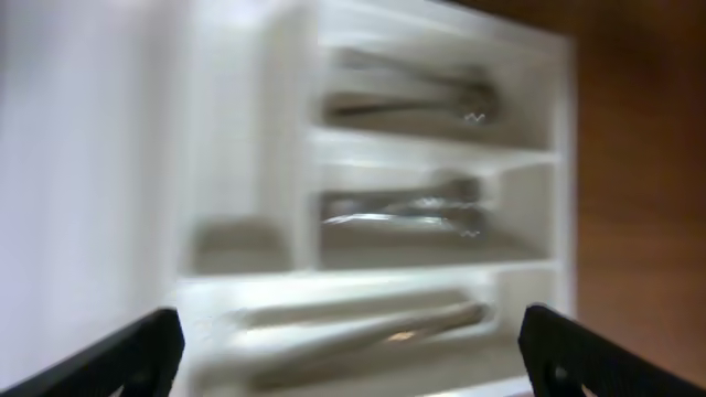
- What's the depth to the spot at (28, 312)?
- 22.8cm
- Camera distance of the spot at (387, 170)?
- 32.4cm
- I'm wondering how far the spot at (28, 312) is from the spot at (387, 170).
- 27.7cm
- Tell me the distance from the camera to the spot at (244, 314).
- 27.5cm
